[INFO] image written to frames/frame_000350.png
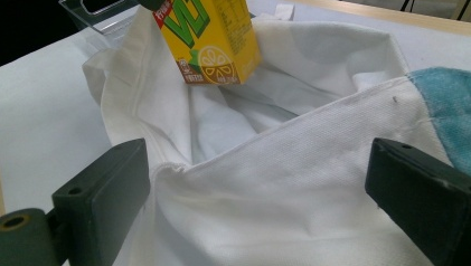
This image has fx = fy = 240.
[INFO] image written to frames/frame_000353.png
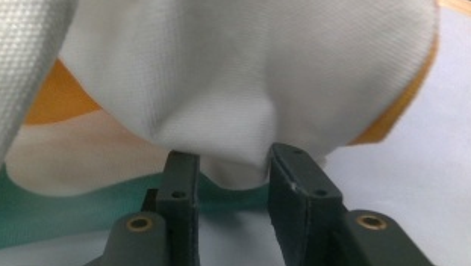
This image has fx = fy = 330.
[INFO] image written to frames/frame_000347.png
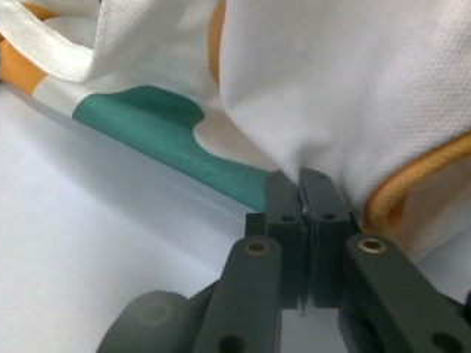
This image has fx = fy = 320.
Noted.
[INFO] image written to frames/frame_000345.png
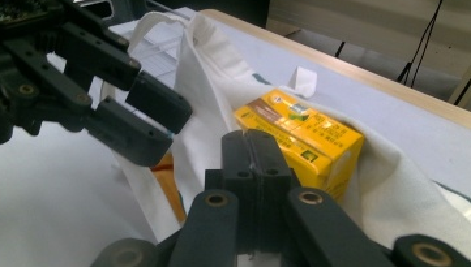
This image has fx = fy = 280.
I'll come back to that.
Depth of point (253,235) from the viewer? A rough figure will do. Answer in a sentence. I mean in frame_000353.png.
That's 0.13 metres.
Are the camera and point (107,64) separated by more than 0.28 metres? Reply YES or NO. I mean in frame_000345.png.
NO
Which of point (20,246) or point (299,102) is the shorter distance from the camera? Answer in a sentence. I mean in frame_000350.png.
It looks like point (20,246) is nearer.
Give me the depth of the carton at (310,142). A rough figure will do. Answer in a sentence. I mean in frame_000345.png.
Its depth is about 0.15 metres.
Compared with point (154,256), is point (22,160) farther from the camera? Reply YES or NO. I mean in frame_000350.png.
YES
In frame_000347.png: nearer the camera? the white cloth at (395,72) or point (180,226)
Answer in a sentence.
It looks like the white cloth at (395,72) is nearer.
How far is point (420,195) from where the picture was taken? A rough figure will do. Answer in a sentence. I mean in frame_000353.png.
It's roughly 0.15 metres from the lens.
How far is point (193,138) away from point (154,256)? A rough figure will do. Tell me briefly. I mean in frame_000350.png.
Approximately 0.11 metres.
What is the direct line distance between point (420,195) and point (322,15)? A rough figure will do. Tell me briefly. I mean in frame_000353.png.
0.10 metres
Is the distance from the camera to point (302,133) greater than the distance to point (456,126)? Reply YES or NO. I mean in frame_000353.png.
NO
